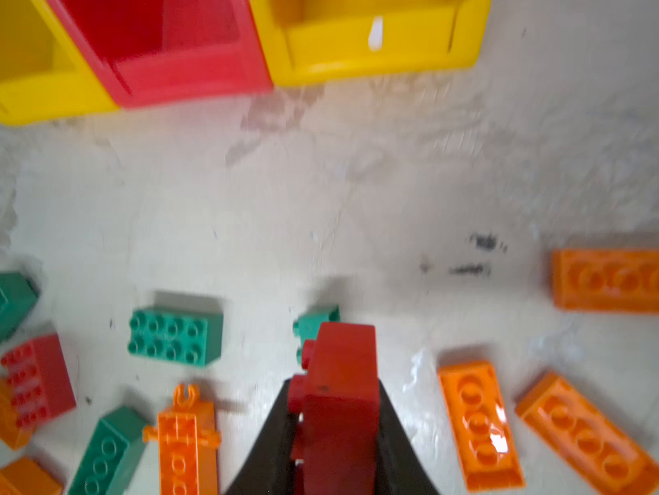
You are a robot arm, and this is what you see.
In this image, the depth of point (182, 80) is roughly eighteen centimetres.
The photo places the red brick located at (342, 364) at a depth of eight centimetres.
From where the picture was taken, point (401, 183) is about nineteen centimetres away.
From the viewpoint of this photo, point (517, 68) is seventeen centimetres away.
In camera coordinates, point (213, 286) has a depth of twenty-two centimetres.
Seen from the camera, point (97, 400) lies at a depth of twenty-four centimetres.
The photo places point (254, 383) at a depth of twenty-one centimetres.
